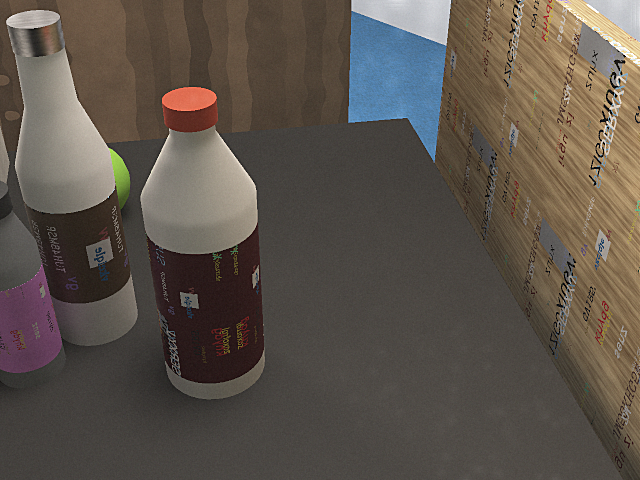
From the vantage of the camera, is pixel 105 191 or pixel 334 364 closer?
pixel 105 191

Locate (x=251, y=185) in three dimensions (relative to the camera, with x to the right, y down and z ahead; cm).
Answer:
(-4.1, -3.3, 47.2)

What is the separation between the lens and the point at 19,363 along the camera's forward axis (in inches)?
20.59

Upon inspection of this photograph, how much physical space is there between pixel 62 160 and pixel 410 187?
14.02 inches

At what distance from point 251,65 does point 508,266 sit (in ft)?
1.885

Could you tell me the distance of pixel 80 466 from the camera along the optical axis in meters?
0.485

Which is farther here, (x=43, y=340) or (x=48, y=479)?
(x=43, y=340)

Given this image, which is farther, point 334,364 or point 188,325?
point 334,364

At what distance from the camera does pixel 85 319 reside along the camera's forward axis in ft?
1.824

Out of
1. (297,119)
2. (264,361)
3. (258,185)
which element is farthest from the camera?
(297,119)

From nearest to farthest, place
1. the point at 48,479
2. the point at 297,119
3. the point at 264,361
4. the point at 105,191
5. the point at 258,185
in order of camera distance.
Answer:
the point at 48,479 < the point at 105,191 < the point at 264,361 < the point at 258,185 < the point at 297,119

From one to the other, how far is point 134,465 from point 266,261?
0.714ft

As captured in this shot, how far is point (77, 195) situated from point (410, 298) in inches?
10.33

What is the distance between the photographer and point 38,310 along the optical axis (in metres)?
0.511

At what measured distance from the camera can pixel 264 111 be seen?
3.929 feet

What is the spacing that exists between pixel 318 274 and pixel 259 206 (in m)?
0.113

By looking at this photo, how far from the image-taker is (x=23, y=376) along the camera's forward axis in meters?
0.530

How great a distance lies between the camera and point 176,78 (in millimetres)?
1141

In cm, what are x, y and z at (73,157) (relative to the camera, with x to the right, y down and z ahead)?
(-15.3, -5.1, 49.0)

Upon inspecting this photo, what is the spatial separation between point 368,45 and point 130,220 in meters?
2.918

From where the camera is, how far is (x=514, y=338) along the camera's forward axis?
0.579 m

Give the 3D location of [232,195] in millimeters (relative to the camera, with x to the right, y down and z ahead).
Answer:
(-50, -26, 454)

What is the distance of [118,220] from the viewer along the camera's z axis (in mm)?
539
